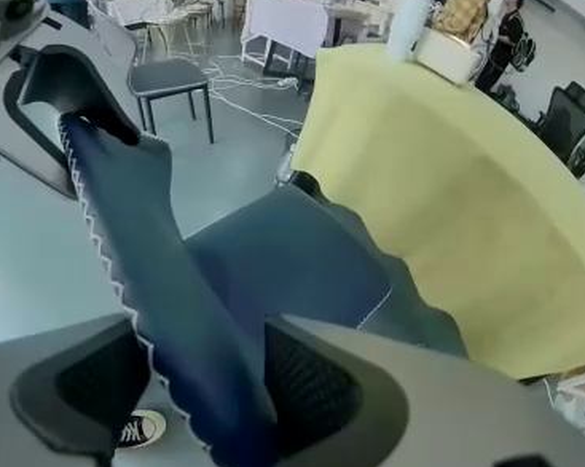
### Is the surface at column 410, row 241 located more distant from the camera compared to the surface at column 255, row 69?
no

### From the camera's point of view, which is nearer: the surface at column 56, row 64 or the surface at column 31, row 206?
the surface at column 56, row 64

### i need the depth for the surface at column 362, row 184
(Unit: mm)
736 millimetres

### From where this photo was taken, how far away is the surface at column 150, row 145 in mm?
163 millimetres

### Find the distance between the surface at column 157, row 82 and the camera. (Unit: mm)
863 millimetres

